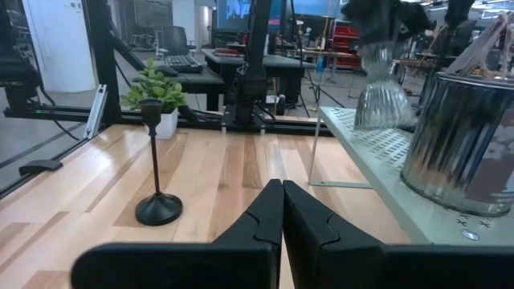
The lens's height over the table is 10.5 inches.
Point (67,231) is 0.0 inches above the table.
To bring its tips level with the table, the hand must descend 8.1 inches.
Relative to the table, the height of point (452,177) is 7.2 inches.
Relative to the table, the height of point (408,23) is 11.5 inches.
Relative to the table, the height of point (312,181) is 0.0 inches.
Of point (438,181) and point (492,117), point (492,117) is higher.
